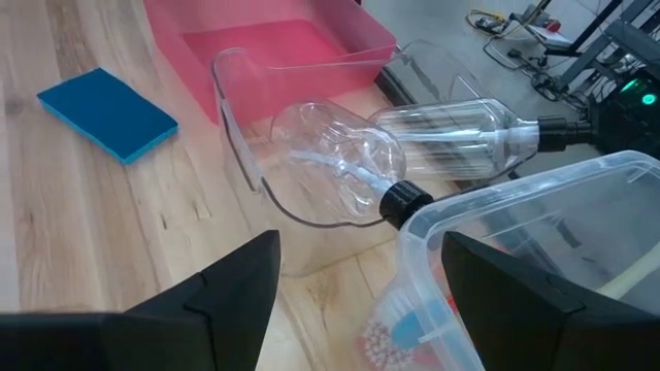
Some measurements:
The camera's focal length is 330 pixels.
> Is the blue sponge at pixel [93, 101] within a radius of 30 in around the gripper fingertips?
Yes
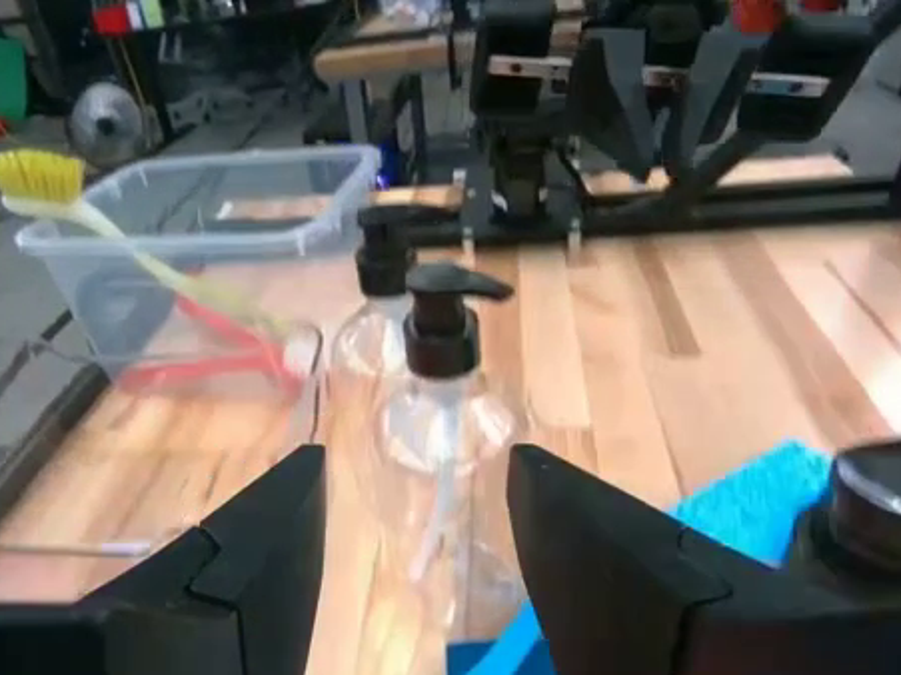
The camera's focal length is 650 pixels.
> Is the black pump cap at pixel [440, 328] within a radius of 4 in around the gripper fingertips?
No
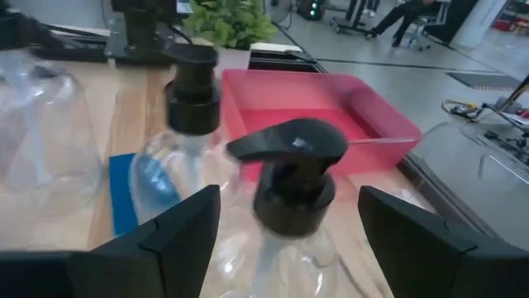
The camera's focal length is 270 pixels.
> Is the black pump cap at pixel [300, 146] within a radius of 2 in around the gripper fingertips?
Yes
